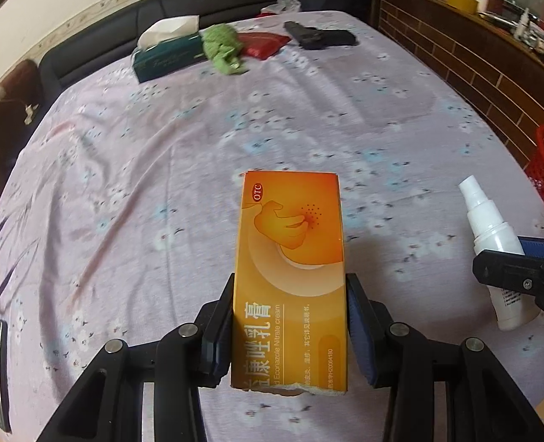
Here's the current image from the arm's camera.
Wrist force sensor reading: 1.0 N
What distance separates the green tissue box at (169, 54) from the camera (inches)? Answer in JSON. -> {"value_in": 14.7}
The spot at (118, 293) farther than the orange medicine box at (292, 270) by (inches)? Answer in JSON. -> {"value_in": 3.8}
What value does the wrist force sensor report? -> 1.0 N
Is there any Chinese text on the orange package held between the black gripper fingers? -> Yes, there is.
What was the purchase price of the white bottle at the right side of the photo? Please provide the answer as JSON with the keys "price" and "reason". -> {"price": null, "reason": "The purchase price cannot be determined from the photo."}
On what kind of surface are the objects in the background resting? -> A pale cloth with a floral pattern.
